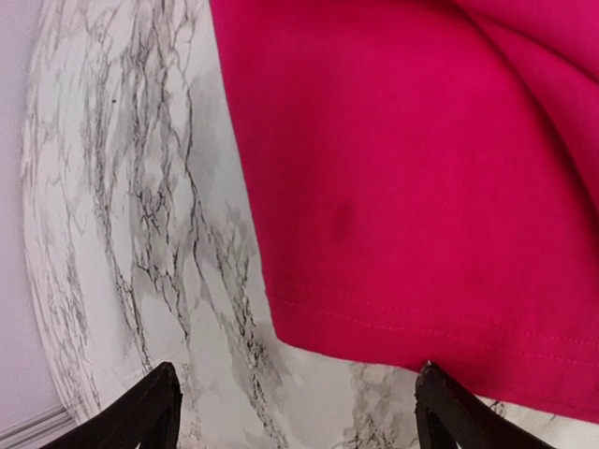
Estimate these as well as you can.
Where does the red fabric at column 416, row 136 sit laterally compared with the fingertips? Use cm. A rough figure will do.
3 centimeters to the right
Should the arm shift up or down, in the image from its camera, to be aimed at the red fabric?
up
How far past the fingertips, in the pointing direction, is the red fabric? Use cm. A rough figure will do.
2 centimeters
